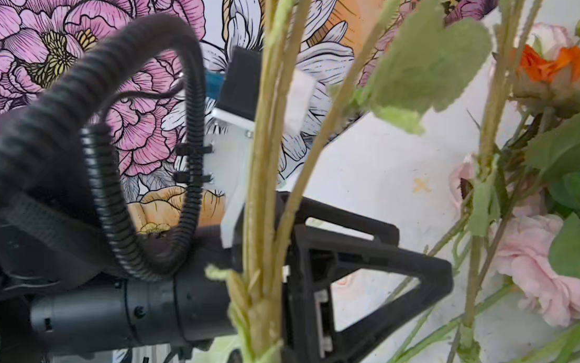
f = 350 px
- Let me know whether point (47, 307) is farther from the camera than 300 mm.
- nope
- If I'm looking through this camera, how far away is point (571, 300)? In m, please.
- 0.266 m
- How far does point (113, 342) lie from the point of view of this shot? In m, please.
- 0.170 m
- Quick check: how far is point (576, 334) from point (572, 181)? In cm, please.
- 10.5 cm
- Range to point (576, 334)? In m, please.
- 0.269 m
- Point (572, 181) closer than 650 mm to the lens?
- yep
